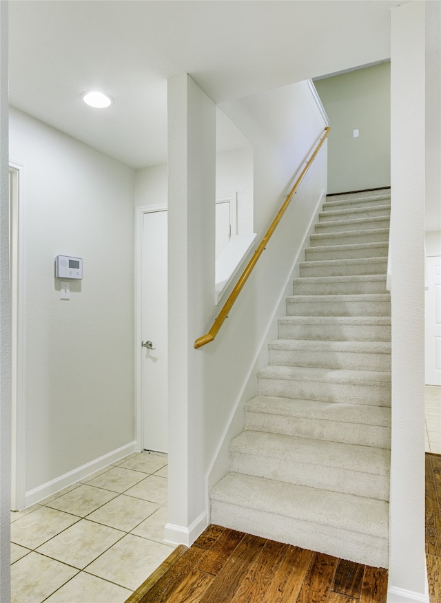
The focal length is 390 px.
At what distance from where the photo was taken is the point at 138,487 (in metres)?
2.66

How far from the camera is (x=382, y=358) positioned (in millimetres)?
2727

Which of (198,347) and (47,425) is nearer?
(198,347)

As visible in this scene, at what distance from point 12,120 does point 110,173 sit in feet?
2.90

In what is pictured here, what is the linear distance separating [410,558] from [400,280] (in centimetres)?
114

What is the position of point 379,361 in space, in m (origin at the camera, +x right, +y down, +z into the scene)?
(1.11, 0.42, 2.73)

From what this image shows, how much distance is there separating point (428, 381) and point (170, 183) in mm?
5496

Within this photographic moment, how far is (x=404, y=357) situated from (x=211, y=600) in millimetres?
1292

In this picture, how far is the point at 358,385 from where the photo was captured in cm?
258

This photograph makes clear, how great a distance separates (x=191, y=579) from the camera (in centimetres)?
175

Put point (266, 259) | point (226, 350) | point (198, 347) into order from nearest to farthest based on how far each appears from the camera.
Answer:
point (198, 347) < point (226, 350) < point (266, 259)

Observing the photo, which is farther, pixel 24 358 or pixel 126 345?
pixel 126 345

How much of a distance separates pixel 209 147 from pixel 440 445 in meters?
3.15

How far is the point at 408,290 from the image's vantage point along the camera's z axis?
5.27 ft

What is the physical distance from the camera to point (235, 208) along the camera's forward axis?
2.91 m

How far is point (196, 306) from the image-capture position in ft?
6.91

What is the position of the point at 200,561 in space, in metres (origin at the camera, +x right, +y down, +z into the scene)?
(-0.09, 1.25, 1.88)

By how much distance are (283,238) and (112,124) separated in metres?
1.75

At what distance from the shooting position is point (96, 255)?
3.01 m

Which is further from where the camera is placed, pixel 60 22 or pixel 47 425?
pixel 47 425

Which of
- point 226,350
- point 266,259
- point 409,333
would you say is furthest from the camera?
point 266,259

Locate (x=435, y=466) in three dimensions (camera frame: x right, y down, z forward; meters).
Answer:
(1.63, 1.25, 2.96)

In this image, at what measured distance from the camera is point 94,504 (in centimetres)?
245
